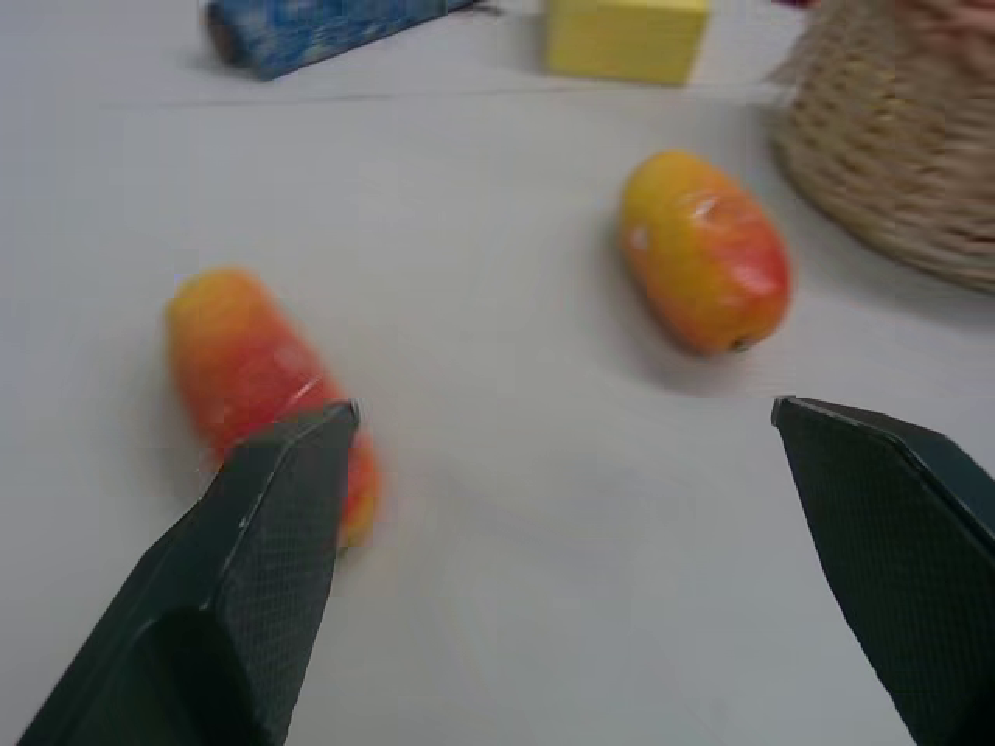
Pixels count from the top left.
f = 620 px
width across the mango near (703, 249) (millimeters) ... 53
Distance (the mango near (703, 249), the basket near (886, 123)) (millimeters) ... 140
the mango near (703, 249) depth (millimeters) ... 228
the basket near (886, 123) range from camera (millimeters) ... 286
